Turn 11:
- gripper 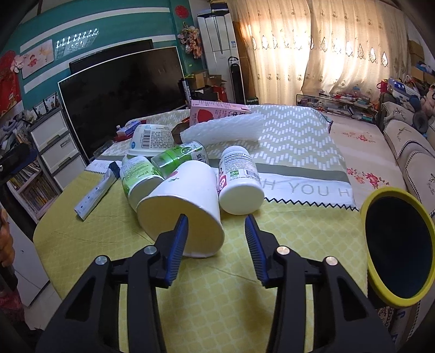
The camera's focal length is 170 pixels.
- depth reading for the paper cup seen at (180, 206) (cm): 11.9
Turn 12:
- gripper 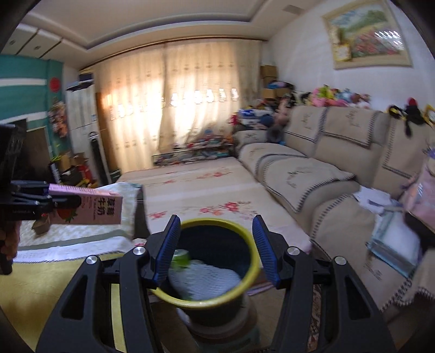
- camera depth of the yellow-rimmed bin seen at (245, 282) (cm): 22.6
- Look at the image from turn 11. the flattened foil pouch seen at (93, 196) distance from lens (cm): 23.3
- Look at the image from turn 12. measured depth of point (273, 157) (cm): 147.7
